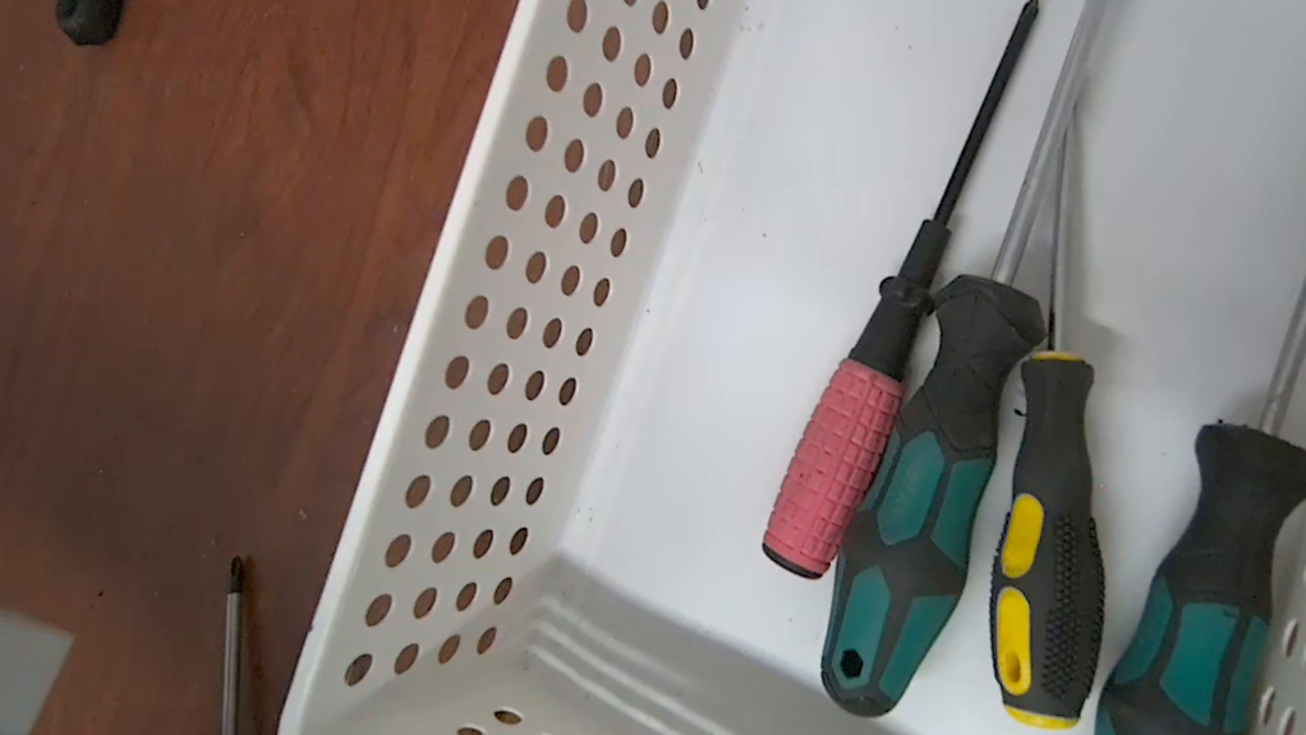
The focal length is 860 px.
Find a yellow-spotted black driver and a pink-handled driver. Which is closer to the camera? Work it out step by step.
Yellow-spotted black driver: at (1045, 563), depth ≈ 20.3 cm
Pink-handled driver: at (835, 473), depth ≈ 22.7 cm
Compare the depths: 20.3 < 22.7
Closer: yellow-spotted black driver
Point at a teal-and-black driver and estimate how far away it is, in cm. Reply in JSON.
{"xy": [918, 511], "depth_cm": 21.0}
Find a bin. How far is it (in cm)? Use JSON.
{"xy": [547, 275], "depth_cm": 23.3}
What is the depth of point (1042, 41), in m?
0.241
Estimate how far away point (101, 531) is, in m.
0.356
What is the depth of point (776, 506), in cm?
23.4
